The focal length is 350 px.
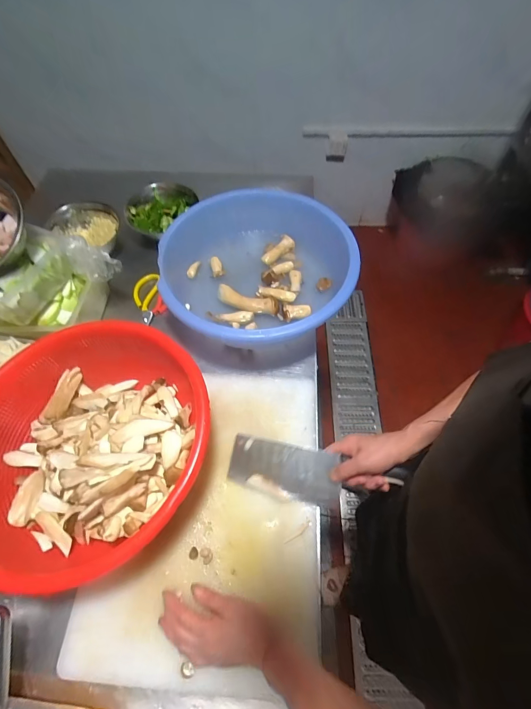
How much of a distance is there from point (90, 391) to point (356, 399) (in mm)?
982

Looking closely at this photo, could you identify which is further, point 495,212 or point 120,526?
point 495,212

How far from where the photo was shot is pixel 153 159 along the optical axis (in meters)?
1.331

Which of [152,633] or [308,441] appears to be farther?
[308,441]

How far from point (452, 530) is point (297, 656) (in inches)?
10.88

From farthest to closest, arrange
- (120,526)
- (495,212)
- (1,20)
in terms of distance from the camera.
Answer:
(495,212)
(1,20)
(120,526)

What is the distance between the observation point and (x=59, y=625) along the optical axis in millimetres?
488

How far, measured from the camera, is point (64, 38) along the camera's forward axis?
2.551ft

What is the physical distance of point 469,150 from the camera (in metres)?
1.297

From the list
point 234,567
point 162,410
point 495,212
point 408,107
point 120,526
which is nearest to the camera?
point 120,526

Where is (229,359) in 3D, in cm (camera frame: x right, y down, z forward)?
(-7.3, 0.9, 70.0)

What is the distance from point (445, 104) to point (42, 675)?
1.670 meters

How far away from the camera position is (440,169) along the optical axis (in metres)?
1.359

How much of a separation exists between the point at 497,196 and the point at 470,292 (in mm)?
415

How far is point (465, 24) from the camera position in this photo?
0.935 meters

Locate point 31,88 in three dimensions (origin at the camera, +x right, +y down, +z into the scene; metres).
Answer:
(-0.679, -0.770, 1.004)

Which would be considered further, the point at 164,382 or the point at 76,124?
the point at 76,124

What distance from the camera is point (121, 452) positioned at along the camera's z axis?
47.2 centimetres

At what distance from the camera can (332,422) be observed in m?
1.283

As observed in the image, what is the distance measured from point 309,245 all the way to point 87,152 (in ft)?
3.475

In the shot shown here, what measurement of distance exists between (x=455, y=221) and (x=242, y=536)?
1.622 m

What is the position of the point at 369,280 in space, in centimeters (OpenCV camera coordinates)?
(51.0, -35.9, 169.2)

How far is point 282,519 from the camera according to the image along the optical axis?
1.733ft
